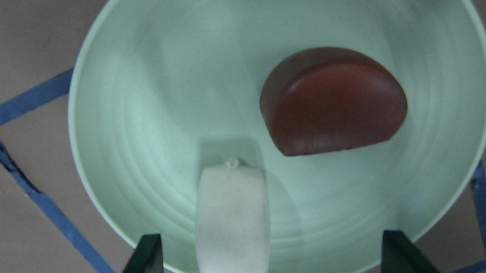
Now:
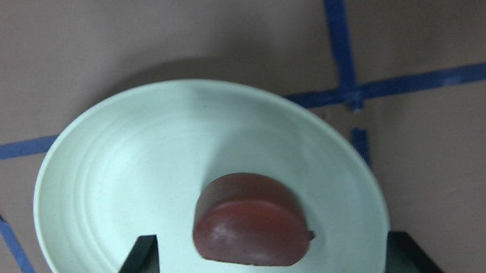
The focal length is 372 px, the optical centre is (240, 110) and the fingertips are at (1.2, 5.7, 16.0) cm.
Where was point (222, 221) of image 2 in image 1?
[299, 103]
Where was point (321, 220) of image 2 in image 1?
[409, 86]
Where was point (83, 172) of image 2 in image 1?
[119, 103]
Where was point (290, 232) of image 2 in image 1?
[380, 94]
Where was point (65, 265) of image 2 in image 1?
[125, 218]
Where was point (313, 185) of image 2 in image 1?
[390, 46]
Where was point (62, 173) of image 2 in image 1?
[94, 109]
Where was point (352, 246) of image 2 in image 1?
[449, 107]
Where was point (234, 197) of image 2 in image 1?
[304, 71]
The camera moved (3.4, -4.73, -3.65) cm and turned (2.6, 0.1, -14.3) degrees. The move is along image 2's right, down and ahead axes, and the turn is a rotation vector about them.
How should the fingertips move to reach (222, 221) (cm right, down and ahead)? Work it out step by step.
In image 1: (299, 103)
Lens distortion: small
With the camera's turn undone = (299, 103) rotated by (-2.6, -0.1, 14.3) degrees = (296, 134)
Disparity in y = 134 - 221 = -87 px
Pixels from centre = 134 - 110 = 24 px
Depth = (focal length × move down - pixels from centre × move ahead) / disparity = (372 × (-4.73) - 24 × (-3.65)) / (-87) = (-1759.56 - (-87.6)) / (-87) = -1671.96 / (-87) = 19.2 cm
Right of the camera = (x - centre x) × depth / focal length = (222 - 240) × 19.2 / 372 = -0.9 cm
Down from the camera = (y - centre y) × depth / focal length = (221 - 110) × 19.2 / 372 = 5.7 cm
Offset = (right, down, depth) - fingertips = (-0.9, 5.7, 19.2) - (1.2, 5.7, 16.0) = (-2.1, 0.0, 3.2) cm
Between the fingers? no
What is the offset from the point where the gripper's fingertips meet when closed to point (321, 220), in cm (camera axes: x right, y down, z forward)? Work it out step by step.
In image 1: (409, 86)
Lens distortion: small
With the camera's turn undone = (409, 86) rotated by (-2.6, -0.1, 14.3) degrees = (407, 145)
Disparity in x = 407 - 321 = 86 px
Pixels from centre = 407 - 240 = 167 px
Depth = (focal length × move right - pixels from centre × move ahead) / disparity = (372 × 3.4 - 167 × (-3.65)) / 86 = (1264.8 - (-609.55)) / 86 = 1874.35 / 86 = 21.8 cm
Right of the camera = (x - centre x) × depth / focal length = (321 - 240) × 21.8 / 372 = 4.7 cm
Down from the camera = (y - centre y) × depth / focal length = (220 - 110) × 21.8 / 372 = 6.4 cm
Offset = (right, down, depth) - fingertips = (4.7, 6.4, 21.8) - (1.2, 5.7, 16.0) = (3.5, 0.7, 5.8) cm
Between the fingers? no
